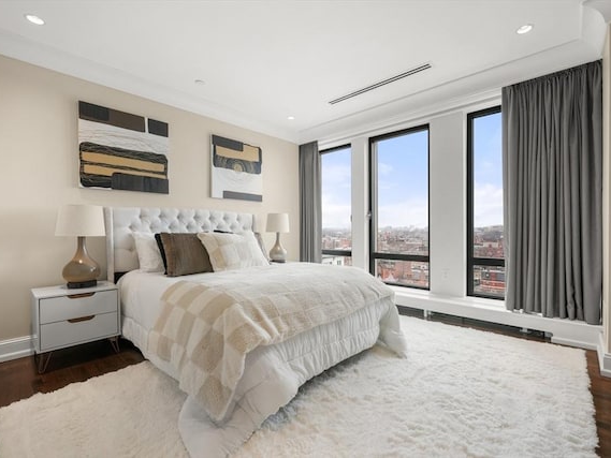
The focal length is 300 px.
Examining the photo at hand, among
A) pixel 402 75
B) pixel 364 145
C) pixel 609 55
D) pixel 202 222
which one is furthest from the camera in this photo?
pixel 364 145

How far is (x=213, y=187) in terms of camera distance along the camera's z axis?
156 inches

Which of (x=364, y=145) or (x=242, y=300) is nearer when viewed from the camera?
(x=242, y=300)

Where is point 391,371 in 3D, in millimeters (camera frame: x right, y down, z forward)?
(626, 1038, 2179)

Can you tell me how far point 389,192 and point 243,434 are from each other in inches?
146

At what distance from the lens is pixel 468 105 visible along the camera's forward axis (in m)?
3.50

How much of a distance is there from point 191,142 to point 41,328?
94.8 inches

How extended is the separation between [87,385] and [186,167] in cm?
245

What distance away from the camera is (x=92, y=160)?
297 cm

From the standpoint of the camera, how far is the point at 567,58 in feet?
8.83

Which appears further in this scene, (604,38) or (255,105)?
(255,105)

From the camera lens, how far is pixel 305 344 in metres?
1.90

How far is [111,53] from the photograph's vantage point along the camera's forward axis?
2778mm

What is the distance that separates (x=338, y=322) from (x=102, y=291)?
2.00m

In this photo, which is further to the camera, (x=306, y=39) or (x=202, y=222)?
(x=202, y=222)

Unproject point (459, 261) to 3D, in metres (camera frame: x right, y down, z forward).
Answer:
(1.86, 0.39, 3.60)

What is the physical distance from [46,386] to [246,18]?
2.98m

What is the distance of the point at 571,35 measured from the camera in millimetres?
2468

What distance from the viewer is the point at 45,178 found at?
275 centimetres

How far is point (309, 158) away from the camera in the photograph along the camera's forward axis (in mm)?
5062

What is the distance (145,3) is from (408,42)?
6.81 ft

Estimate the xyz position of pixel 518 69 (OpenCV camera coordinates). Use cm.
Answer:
(210, -158, 293)

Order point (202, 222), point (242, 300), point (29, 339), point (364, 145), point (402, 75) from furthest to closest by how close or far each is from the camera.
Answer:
point (364, 145)
point (202, 222)
point (402, 75)
point (29, 339)
point (242, 300)
